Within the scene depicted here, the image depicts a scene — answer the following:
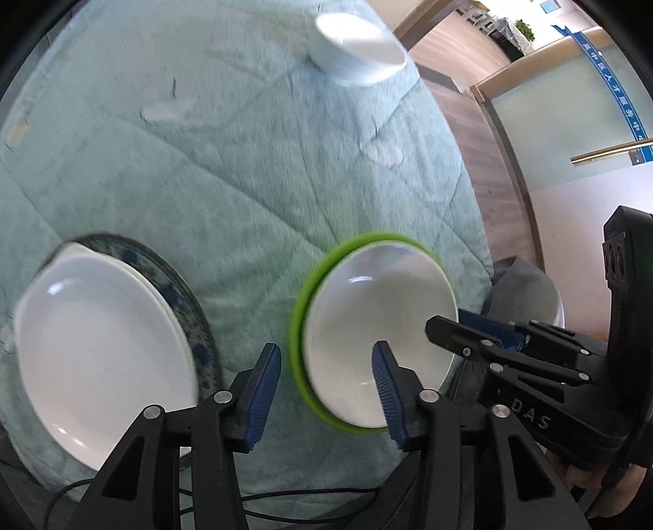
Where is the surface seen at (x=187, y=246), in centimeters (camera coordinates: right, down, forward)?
(-9.5, -2.4, 14.8)

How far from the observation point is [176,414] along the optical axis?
0.202 feet

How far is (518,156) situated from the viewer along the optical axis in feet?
4.27

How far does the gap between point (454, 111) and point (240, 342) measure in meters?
1.70

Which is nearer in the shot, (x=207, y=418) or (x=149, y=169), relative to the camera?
(x=207, y=418)

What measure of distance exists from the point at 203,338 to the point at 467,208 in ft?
0.96

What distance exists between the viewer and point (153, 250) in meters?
0.14

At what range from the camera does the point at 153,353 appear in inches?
5.06

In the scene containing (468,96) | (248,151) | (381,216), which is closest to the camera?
(248,151)

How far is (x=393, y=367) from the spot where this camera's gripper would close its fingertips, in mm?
45

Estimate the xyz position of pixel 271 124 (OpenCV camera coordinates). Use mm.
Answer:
(-46, -126, 168)

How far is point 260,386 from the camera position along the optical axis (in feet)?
0.26

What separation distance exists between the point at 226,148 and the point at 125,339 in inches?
6.03

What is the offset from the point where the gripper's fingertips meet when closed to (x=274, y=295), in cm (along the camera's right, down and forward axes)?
(-3.7, -2.5, 4.0)

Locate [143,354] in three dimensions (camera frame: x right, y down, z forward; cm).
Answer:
(-12.2, 4.8, 12.6)

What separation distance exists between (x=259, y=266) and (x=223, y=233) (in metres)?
0.03

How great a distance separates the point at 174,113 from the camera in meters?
0.14

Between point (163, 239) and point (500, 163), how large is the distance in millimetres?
1888

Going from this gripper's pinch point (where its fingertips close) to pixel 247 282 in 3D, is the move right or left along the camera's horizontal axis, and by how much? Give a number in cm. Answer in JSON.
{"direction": "left", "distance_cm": 5.5}

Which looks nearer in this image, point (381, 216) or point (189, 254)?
point (189, 254)

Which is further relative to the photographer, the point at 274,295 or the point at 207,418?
the point at 274,295

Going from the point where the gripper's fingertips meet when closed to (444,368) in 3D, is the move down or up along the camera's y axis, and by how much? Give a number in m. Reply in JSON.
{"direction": "down", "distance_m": 0.026}

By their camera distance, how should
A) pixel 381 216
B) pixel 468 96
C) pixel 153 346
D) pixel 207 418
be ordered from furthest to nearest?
1. pixel 468 96
2. pixel 381 216
3. pixel 153 346
4. pixel 207 418

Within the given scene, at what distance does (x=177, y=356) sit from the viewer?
0.13 meters

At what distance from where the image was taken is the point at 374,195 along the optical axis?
7.96 inches

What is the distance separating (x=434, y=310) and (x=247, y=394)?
0.13 m

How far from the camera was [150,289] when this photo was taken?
124 millimetres
